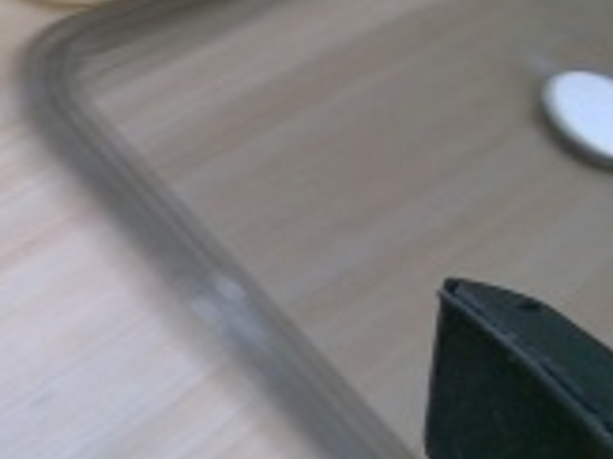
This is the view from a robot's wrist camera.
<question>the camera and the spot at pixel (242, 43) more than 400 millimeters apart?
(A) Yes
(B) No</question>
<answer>(B)</answer>
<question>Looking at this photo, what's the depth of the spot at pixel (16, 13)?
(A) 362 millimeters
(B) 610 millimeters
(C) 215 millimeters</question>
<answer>(C)</answer>
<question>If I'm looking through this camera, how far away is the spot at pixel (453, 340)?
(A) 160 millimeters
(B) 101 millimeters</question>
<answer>(B)</answer>
